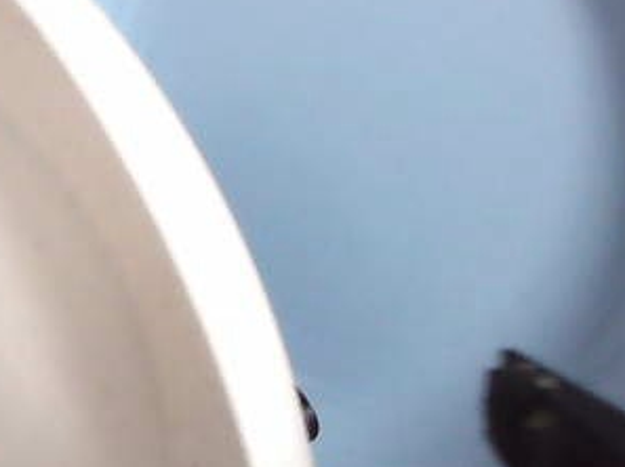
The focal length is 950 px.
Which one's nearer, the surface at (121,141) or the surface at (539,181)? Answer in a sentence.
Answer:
I'd say the surface at (121,141).
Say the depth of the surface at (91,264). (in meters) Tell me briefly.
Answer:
Roughly 0.145 m.
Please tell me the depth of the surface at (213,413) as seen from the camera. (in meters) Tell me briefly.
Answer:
Close to 0.116 m.
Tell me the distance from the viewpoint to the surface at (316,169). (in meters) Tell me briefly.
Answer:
Close to 0.264 m.
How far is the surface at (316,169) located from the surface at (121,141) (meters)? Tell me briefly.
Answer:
Looks like 0.167 m.
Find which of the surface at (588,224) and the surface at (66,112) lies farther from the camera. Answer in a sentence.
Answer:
It would be the surface at (588,224).
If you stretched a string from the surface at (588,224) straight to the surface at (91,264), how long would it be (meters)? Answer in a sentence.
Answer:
It's about 0.131 m.
